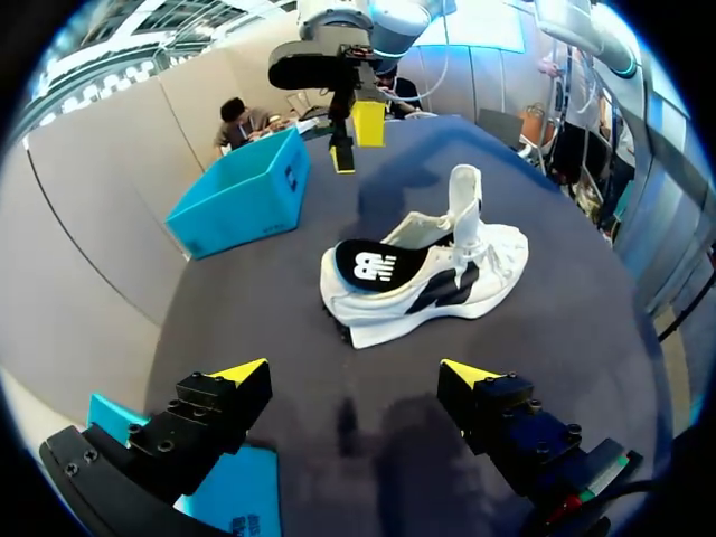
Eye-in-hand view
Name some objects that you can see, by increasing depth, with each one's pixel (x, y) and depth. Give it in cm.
white sneaker: [454, 264], 22.9 cm
blue box: [256, 190], 39.6 cm

